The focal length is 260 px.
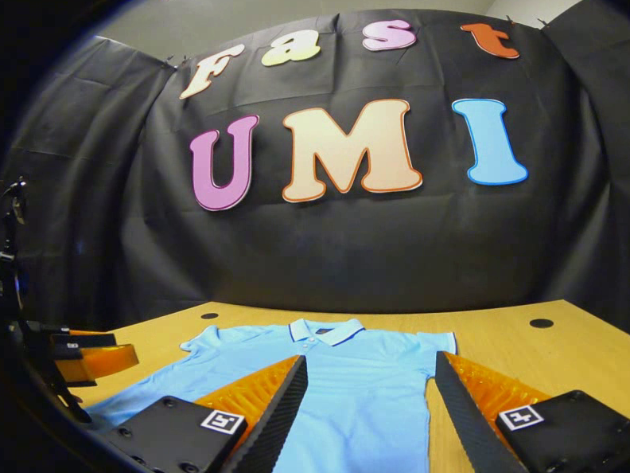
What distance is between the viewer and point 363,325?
55.0 centimetres

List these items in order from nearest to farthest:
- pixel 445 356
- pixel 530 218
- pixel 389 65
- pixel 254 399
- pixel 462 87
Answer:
pixel 254 399 → pixel 445 356 → pixel 530 218 → pixel 462 87 → pixel 389 65

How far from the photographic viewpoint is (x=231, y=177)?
725mm

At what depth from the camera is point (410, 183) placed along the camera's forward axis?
577 mm

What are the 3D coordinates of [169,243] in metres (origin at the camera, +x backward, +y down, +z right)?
(-0.830, 0.022, -0.549)

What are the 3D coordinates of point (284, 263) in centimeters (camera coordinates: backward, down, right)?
(-70.3, 8.3, -8.7)

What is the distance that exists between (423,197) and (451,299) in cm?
30.1

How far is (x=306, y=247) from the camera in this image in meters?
0.676

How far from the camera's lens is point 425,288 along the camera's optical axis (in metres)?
0.574

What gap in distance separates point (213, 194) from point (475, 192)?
29.16 inches

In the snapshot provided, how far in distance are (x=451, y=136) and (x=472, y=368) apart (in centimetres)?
63.7

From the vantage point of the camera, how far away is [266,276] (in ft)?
2.392

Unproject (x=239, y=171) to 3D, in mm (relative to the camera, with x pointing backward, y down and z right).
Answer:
(-708, -213, -232)

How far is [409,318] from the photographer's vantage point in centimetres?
54.0

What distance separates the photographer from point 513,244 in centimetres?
48.0

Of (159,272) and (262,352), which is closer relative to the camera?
(262,352)

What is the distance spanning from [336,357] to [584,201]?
0.768 m

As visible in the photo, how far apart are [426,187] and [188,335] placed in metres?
0.715

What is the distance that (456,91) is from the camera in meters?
0.531

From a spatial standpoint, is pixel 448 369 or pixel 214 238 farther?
pixel 214 238

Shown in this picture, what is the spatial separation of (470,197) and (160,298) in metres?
1.115

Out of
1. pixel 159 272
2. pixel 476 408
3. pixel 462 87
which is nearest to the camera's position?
pixel 476 408

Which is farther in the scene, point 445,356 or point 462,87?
point 462,87
